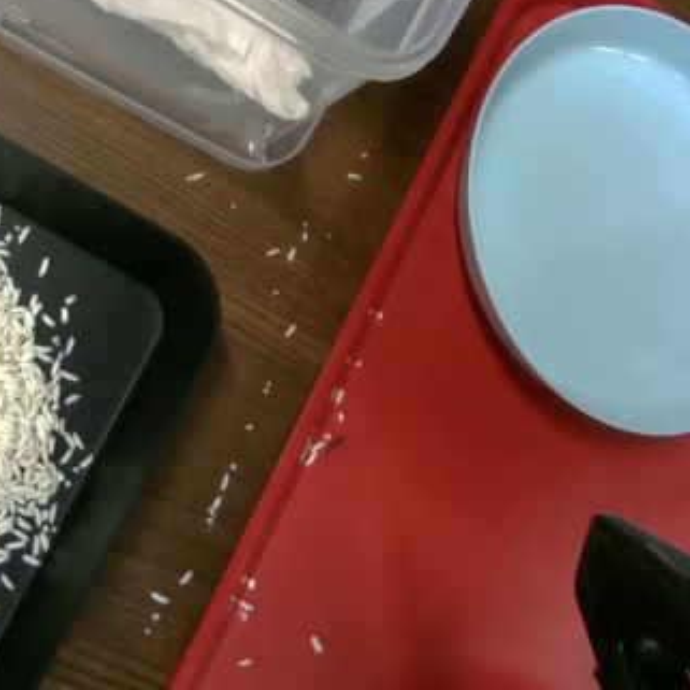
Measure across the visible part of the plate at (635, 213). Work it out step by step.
Physical size: about 18.4 cm
Edge pixels: (635, 7), (635, 430)
Size in the image = 430 - 7 = 423 px
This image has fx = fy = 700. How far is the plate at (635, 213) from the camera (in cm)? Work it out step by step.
Distance = focal length * physical size / size in the image = 700 * 18.4 / 423 = 30.4 cm
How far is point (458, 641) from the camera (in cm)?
27.3
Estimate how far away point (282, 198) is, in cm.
26.9
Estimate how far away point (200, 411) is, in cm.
25.2
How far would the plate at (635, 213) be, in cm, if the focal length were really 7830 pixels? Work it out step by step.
Distance = focal length * physical size / size in the image = 7830 * 18.4 / 423 = 340.6 cm
